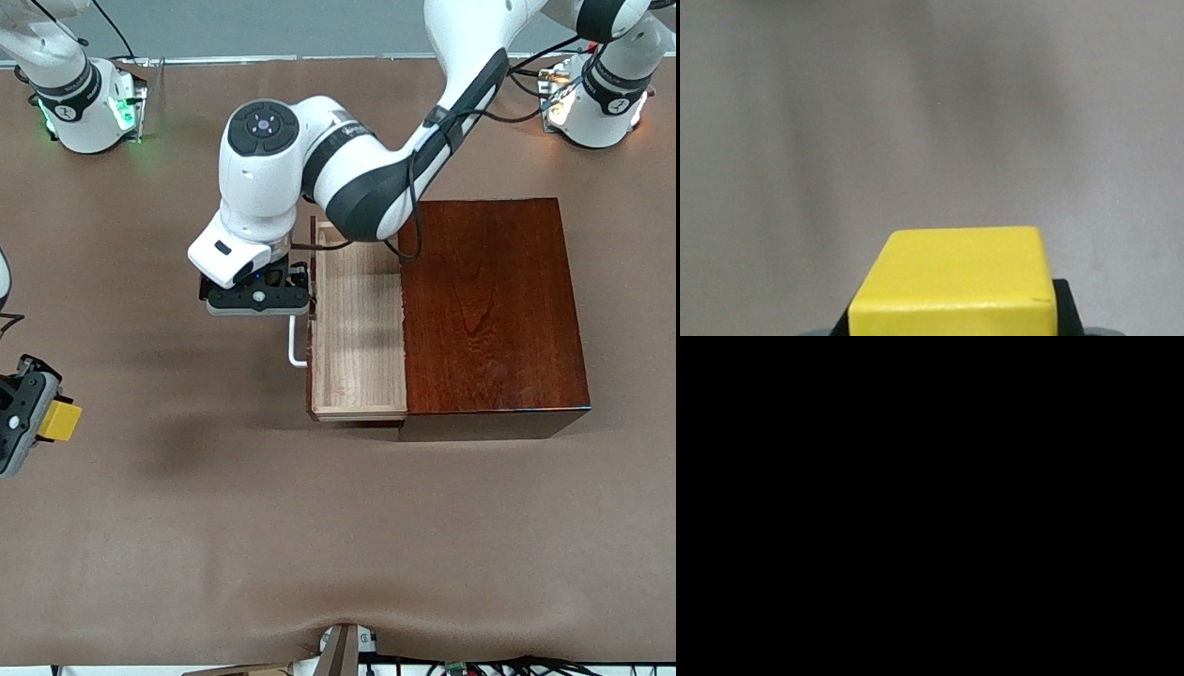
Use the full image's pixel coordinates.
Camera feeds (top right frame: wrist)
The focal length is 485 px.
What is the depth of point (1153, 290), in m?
0.382
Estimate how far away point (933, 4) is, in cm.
40.7
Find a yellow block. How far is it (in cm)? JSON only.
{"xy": [951, 317], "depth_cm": 11.3}
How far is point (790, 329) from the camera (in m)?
0.410
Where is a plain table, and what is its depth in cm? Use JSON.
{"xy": [1119, 49], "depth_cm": 39.0}
